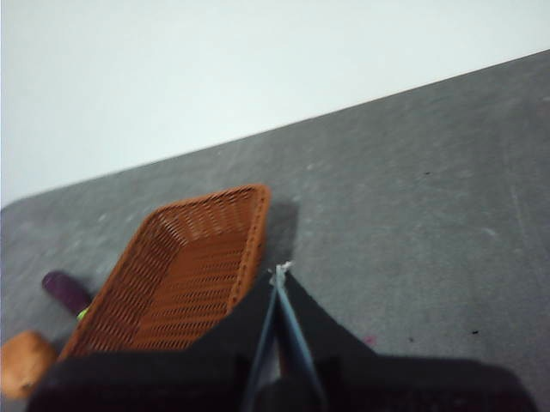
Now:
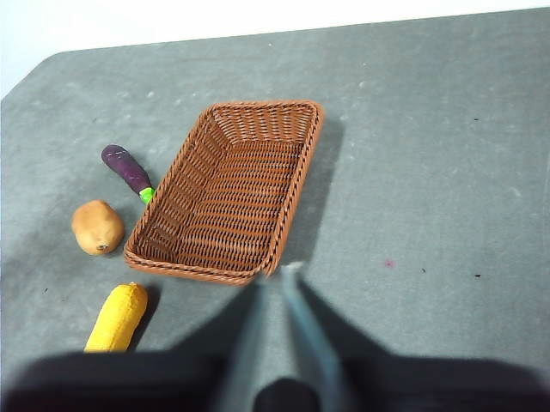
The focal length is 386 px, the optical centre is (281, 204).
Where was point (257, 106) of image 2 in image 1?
[202, 199]
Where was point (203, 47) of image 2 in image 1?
[156, 167]
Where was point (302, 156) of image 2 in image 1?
[250, 236]
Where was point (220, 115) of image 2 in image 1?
[166, 217]
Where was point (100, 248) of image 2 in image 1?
[24, 388]
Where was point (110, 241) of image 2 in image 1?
[36, 378]
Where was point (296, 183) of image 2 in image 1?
[245, 264]
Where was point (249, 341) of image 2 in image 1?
on the gripper
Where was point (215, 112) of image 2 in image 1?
[160, 215]
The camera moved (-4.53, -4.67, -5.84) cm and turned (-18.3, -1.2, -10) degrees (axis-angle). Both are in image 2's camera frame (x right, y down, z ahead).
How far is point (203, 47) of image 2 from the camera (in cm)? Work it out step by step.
Same point in image 1: (156, 167)
Lens distortion: small
Without the rotation = (156, 167) rotated by (18.3, 1.2, 10) degrees = (174, 12)
Parallax in y = 12 - 47 = -35 px
Pixels from centre = 12 - 204 = -192 px
Depth = (focal length × move down - pixels from centre × move ahead) / parallax = (386 × (-4.67) - (-192) × (-5.84)) / (-35) = (-1802.62 - 1121.28) / (-35) = -2923.9 / (-35) = 83.5 cm
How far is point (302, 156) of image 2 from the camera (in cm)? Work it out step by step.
Same point in image 1: (250, 236)
Lens distortion: small
Without the rotation = (250, 236) rotated by (18.3, 1.2, 10) degrees = (263, 106)
Parallax in y = 106 - 156 = -50 px
Pixels from centre = 106 - 204 = -98 px
Depth = (focal length × move down - pixels from centre × move ahead) / parallax = (386 × (-4.67) - (-98) × (-5.84)) / (-50) = (-1802.62 - 572.32) / (-50) = -2374.94 / (-50) = 47.5 cm
